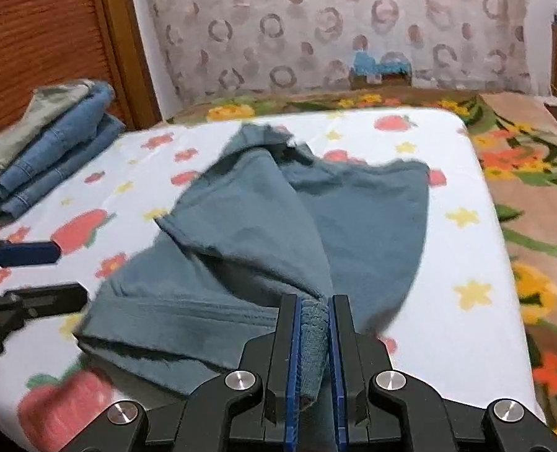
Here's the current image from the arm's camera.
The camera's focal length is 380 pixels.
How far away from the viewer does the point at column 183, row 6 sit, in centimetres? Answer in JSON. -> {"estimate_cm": 204.4}
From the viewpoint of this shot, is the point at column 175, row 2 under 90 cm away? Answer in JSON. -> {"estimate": false}
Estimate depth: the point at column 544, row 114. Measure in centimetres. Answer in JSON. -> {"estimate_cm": 111.5}
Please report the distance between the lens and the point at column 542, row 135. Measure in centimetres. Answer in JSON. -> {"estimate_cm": 95.7}
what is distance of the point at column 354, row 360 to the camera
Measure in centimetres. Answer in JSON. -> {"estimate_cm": 8.8}
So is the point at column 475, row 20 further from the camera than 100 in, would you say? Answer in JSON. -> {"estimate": false}
